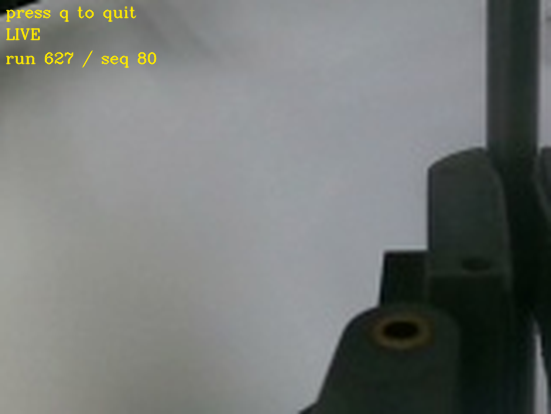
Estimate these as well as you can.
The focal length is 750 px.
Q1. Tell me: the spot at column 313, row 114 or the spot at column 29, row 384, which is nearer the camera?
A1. spot at column 29, row 384

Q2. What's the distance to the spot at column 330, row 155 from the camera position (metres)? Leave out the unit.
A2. 0.314

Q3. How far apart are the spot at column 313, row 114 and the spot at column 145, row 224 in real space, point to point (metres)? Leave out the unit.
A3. 0.085

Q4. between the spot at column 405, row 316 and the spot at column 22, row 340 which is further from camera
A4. spot at column 22, row 340

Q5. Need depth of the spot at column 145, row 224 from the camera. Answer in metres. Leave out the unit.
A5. 0.324

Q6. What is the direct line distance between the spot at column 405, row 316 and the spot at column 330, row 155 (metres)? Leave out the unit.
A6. 0.248

